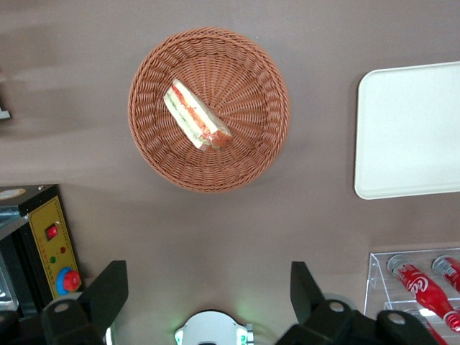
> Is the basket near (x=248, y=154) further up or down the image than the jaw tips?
up
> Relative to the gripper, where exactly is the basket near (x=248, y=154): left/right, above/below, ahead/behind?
right by 1.9 inches, up by 1.1 inches, forward by 16.2 inches
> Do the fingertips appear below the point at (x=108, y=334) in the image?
no
